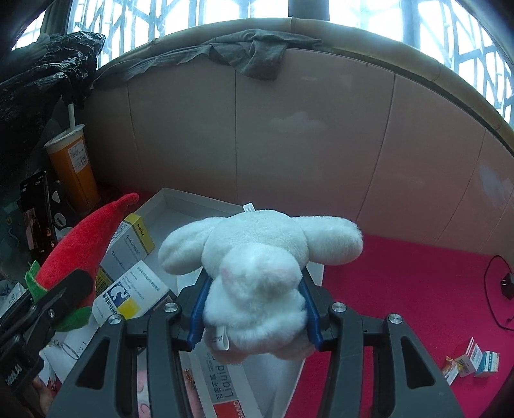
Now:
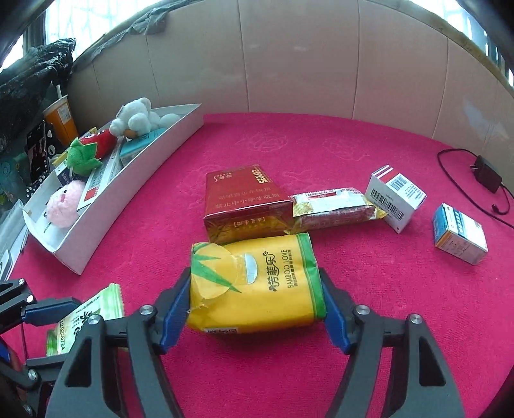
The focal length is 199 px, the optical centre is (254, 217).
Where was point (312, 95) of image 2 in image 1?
[417, 227]
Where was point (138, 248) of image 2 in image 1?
out of view
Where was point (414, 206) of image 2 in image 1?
out of view
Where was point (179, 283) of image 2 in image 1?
on the gripper
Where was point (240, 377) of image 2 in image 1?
out of view
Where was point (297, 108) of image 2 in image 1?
[399, 237]
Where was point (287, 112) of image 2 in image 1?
[389, 239]
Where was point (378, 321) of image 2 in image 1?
on the gripper
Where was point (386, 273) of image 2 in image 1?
out of view
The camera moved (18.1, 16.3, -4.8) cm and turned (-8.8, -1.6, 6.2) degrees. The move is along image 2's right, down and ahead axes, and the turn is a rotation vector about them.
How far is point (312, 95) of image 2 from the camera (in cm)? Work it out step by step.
In image 1: (417, 227)
Lens distortion: too large to triangulate
Depth ≈ 28.9 cm
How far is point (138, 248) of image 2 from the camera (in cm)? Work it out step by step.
In image 1: out of view, so can't triangulate
Depth ≈ 15.3 cm
